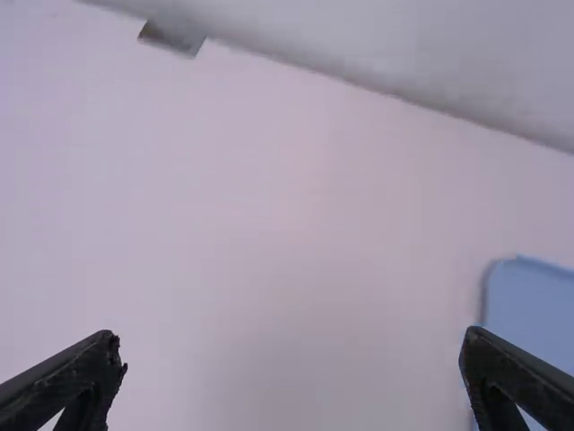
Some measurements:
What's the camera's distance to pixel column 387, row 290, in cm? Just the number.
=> 29.4
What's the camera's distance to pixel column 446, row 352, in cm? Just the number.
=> 28.0
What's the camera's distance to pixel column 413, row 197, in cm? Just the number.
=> 33.0
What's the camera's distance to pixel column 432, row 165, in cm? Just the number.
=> 34.6
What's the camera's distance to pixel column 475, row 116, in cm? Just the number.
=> 38.6
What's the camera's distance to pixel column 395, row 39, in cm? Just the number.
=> 33.6
